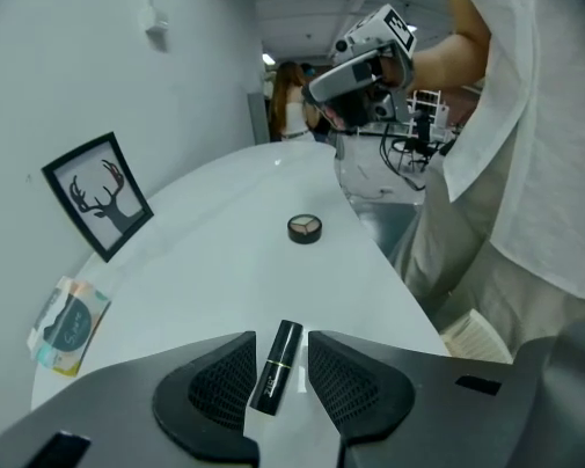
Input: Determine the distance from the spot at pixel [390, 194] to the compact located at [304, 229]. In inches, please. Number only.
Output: 94.3
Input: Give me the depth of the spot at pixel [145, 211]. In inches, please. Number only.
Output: 12.4
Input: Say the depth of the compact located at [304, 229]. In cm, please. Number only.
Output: 23.8
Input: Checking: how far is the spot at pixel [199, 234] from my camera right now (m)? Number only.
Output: 0.271
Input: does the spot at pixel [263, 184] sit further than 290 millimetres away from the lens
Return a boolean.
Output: True
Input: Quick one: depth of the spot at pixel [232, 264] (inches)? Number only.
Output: 8.6
